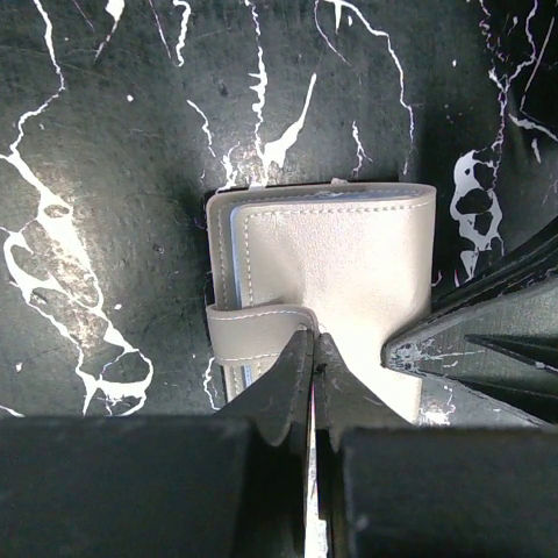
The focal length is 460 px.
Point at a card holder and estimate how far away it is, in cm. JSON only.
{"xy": [333, 258], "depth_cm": 15.6}
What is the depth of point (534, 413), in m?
0.159
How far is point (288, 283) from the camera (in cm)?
15.8
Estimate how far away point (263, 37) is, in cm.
14.9
